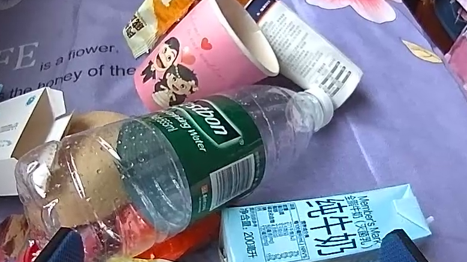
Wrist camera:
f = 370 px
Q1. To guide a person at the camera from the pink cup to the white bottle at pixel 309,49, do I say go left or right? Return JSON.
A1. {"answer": "right"}

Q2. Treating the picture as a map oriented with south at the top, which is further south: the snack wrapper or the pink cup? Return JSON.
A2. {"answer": "the snack wrapper"}

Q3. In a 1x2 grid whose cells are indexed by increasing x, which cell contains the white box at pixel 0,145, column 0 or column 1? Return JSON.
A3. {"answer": "column 0"}

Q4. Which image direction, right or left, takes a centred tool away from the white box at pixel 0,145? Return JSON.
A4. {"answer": "right"}

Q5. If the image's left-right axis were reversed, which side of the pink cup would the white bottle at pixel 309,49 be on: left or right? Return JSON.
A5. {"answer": "left"}

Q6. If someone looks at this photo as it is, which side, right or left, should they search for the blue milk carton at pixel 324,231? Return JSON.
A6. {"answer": "right"}

